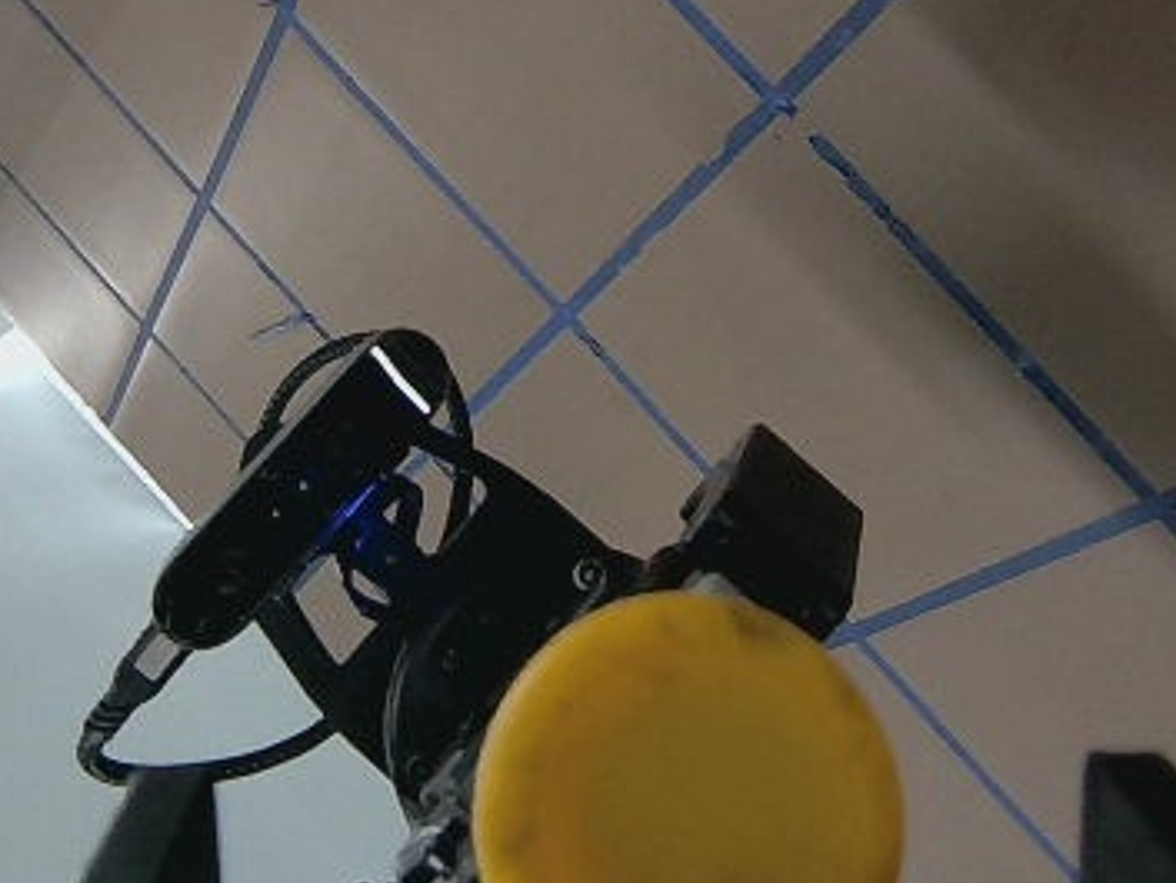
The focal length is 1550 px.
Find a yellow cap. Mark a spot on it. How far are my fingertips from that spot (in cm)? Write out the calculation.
Where the fingertips would meet: at (640, 808), depth ≈ 16.0 cm
Yellow cap: at (687, 781), depth ≈ 18.0 cm
Ahead = object depth − fingertip depth = 18.0 − 16.0 = 2.0 cm
Right of the fingertips ≈ 0.7 cm
Down from the fingertips ≈ 0.4 cm
Straight-line distance = √(ahead² + right² + down²) = √(2.0² + 0.7² + 0.4²) = 2.2 cm
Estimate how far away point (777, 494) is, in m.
0.285
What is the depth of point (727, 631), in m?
0.188
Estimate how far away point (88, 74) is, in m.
1.103
